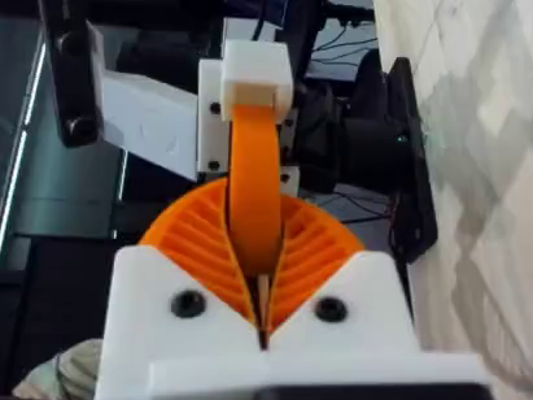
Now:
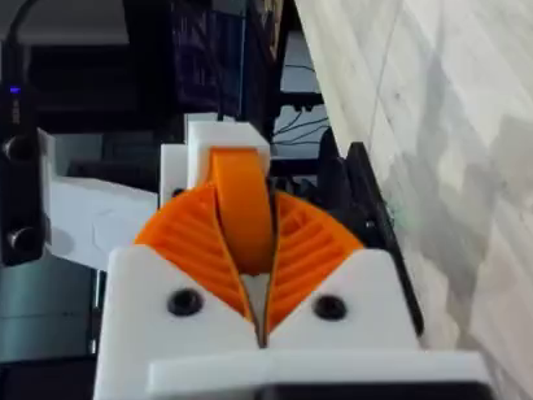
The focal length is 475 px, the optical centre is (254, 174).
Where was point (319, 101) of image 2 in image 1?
[368, 16]
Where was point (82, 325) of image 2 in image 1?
[105, 213]
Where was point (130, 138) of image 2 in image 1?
[166, 37]
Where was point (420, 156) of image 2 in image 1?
[467, 75]
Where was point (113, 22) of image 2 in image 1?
out of view
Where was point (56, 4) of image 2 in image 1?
out of view
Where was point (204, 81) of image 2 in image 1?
out of view
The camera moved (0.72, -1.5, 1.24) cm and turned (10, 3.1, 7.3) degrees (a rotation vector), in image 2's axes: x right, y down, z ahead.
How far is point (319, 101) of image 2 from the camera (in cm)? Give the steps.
Same point in image 1: (368, 16)
Lens distortion: small
Corrected for the turn = (368, 16) rotated by (-10, -3.1, -7.3) degrees = (322, 94)
Disparity in y = 94 - 101 = -7 px, too small to triangulate
Depth: about 107.9 cm
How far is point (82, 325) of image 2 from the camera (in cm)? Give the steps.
Same point in image 1: (105, 213)
Lens distortion: small
Corrected for the turn = (105, 213) rotated by (-10, -3.1, -7.3) degrees = (83, 322)
Disparity in y = 322 - 325 = -3 px, too small to triangulate
Depth: about 313.6 cm
